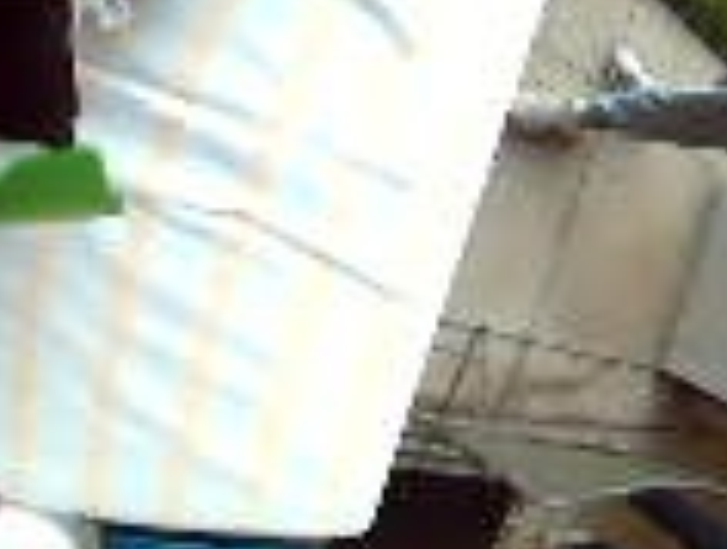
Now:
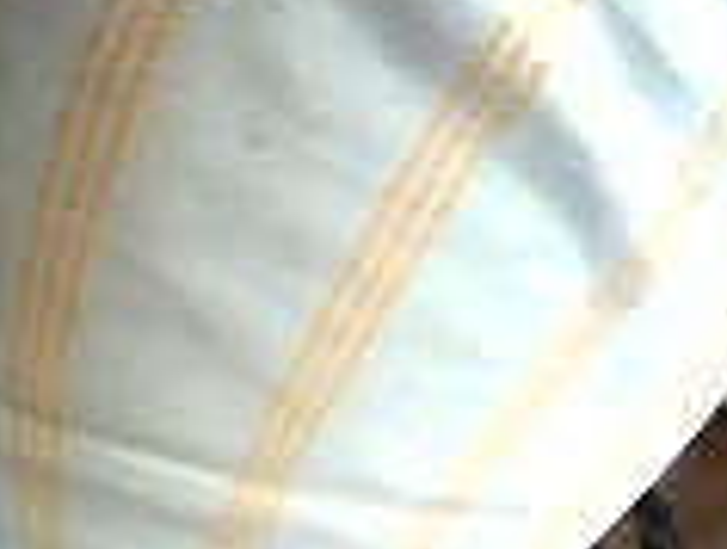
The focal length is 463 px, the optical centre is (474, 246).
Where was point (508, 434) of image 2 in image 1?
[376, 116]
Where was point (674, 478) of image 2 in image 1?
[662, 470]
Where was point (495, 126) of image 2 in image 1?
out of view
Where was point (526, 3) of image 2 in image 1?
out of view
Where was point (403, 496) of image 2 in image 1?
[334, 149]
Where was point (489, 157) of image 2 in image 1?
out of view
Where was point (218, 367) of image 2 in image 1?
[262, 67]
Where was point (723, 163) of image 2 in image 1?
[436, 0]
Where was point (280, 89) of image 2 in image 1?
out of view
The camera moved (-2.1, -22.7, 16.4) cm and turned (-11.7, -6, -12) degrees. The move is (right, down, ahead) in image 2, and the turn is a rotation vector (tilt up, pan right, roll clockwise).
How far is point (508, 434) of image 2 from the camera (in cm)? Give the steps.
Same point in image 1: (376, 116)
Lens distortion: too large to triangulate
Depth ≈ 13.9 cm
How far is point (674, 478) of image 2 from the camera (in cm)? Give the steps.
Same point in image 1: (662, 470)
Lens distortion: too large to triangulate
Depth ≈ 183.7 cm
